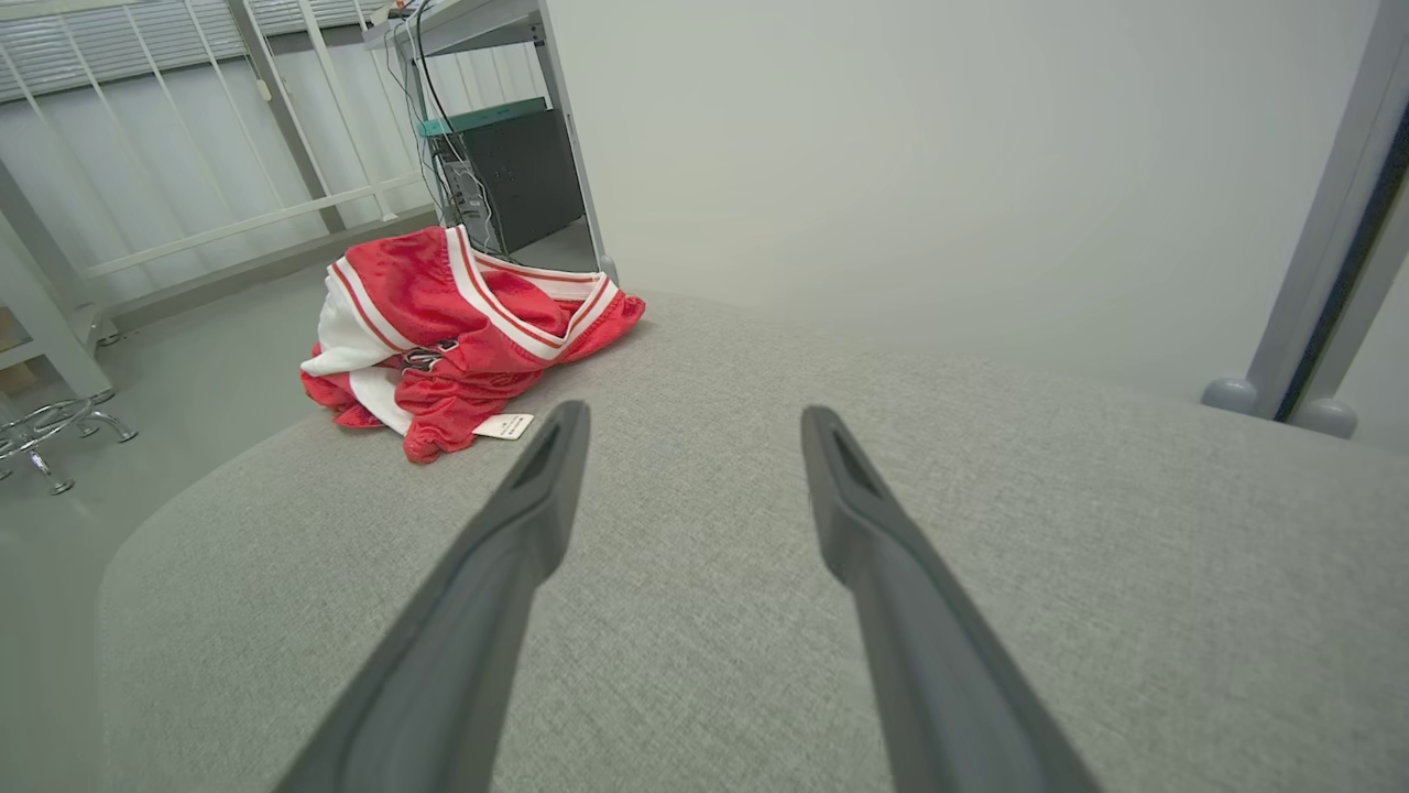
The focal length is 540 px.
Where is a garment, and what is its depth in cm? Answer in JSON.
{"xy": [451, 332], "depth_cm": 34.8}
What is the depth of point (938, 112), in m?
0.564
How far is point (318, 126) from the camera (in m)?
2.407
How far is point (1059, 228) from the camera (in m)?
0.533
